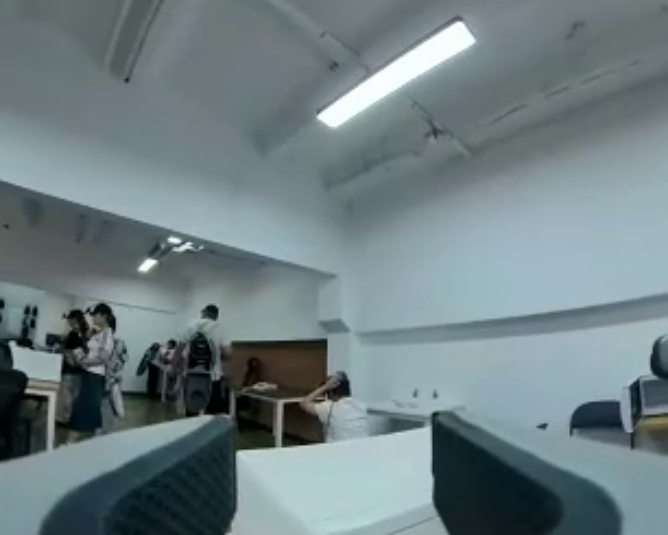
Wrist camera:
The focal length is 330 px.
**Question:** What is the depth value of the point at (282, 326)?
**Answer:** That's 4877 mm.

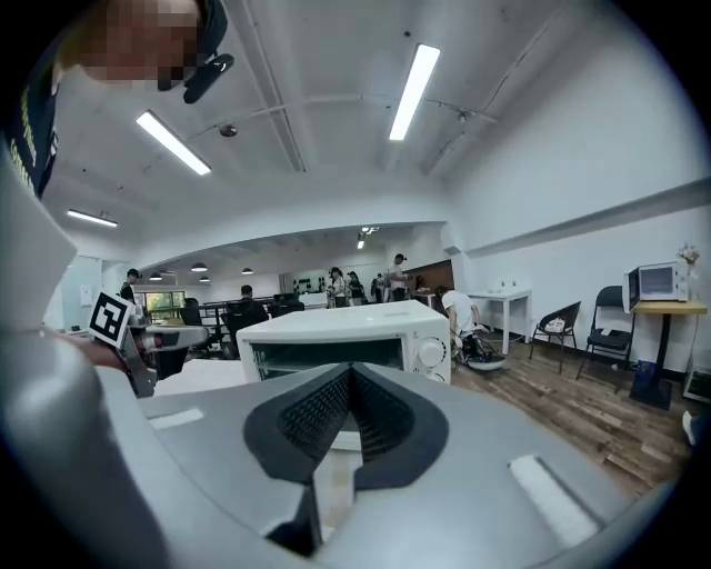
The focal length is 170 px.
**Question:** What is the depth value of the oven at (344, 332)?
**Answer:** That's 272 mm.

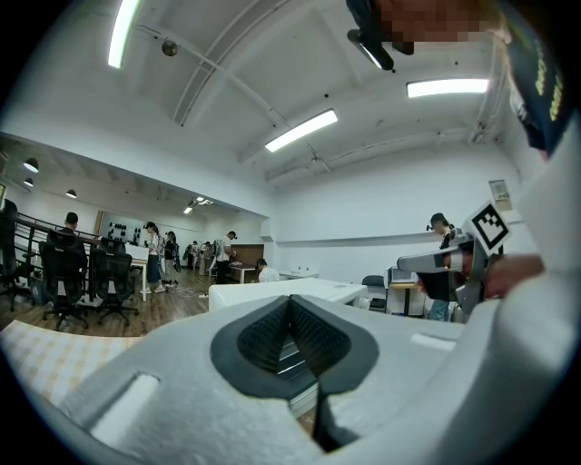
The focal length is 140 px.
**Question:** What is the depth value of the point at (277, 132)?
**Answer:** That's 2314 mm.

